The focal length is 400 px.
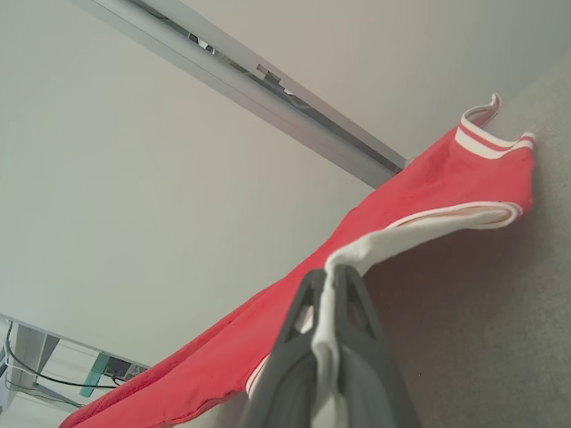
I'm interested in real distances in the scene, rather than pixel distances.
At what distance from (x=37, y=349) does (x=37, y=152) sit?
874 millimetres

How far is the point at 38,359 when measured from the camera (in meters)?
1.340

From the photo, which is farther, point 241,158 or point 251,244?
point 251,244

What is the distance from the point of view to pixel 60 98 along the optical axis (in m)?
0.620

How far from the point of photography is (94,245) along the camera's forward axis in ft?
2.750

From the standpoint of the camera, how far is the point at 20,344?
1.231 metres

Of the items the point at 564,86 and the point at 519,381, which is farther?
the point at 564,86

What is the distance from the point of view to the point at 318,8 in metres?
0.483

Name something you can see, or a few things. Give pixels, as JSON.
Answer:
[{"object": "garment", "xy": [426, 197]}]

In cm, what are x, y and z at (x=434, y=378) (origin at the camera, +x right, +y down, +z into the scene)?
(7.4, 8.2, 19.6)

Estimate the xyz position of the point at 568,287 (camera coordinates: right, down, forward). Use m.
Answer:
(0.115, 0.030, 0.154)

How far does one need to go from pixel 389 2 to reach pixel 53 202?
0.660 metres

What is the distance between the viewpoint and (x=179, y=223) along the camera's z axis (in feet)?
2.514

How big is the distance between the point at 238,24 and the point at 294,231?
0.364m

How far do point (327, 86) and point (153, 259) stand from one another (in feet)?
1.674

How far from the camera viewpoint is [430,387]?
0.643ft

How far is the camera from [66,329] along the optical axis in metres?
1.078

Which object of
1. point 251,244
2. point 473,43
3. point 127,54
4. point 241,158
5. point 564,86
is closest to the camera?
point 564,86
